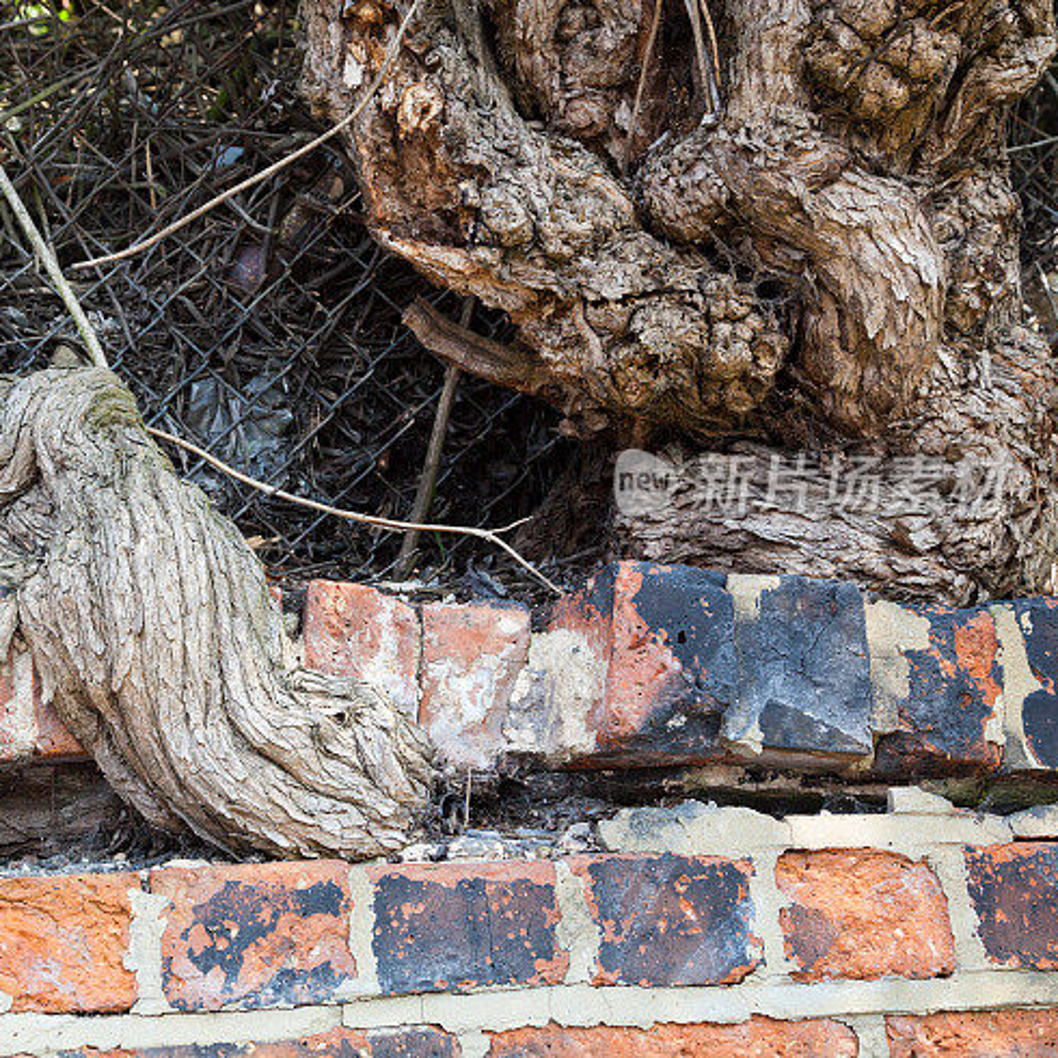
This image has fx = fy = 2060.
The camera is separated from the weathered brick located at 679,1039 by 1.22 m.
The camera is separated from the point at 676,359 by 1.36 m.
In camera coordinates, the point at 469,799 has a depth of 1.31 m.
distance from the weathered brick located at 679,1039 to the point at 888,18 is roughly 0.65 m
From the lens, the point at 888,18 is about 1.32 m away.
